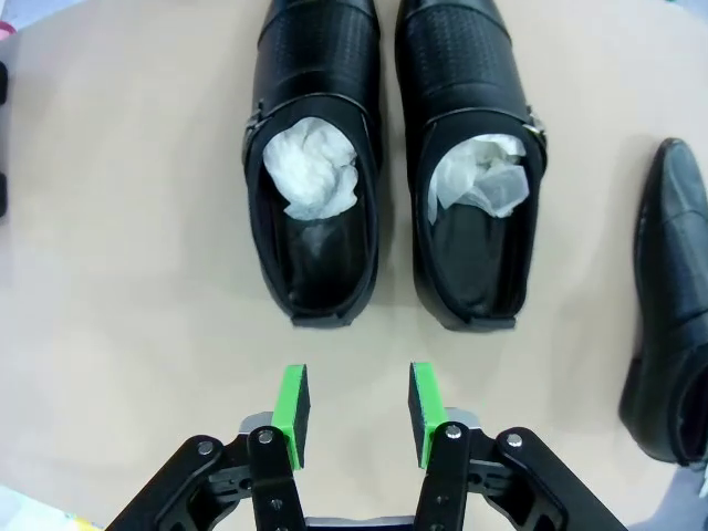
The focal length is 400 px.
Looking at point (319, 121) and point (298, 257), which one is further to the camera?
point (298, 257)

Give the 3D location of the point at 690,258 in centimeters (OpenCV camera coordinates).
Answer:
(25.9, -1.1, 23.2)

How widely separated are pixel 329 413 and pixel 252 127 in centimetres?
22.7

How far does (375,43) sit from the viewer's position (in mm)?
232

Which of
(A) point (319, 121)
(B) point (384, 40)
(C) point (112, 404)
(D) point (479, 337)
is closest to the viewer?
(A) point (319, 121)

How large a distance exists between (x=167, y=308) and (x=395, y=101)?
0.24 metres

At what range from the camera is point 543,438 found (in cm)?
31.8

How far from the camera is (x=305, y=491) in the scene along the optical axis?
334 mm

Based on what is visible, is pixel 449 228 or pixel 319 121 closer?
pixel 319 121

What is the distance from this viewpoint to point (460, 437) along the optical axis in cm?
10.0

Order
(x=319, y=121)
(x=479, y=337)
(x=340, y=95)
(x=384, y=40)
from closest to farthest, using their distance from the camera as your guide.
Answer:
(x=340, y=95) < (x=319, y=121) < (x=384, y=40) < (x=479, y=337)

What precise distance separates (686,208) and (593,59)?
0.467 ft

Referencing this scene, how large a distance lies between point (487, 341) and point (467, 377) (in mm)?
34

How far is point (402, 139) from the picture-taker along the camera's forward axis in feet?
0.90

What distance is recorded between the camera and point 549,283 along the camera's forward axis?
29.1 cm

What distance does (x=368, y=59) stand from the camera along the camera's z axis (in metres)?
0.22

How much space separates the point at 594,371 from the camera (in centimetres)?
30.5

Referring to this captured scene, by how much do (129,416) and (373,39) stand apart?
380 millimetres

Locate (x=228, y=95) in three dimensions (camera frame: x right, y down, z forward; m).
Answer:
(-0.095, -0.133, 0.272)

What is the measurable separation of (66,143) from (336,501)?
1.352 feet

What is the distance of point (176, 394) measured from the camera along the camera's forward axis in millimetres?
319

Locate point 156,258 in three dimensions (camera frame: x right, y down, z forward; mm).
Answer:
(-159, -12, 297)

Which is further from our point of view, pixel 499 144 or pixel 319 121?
pixel 319 121
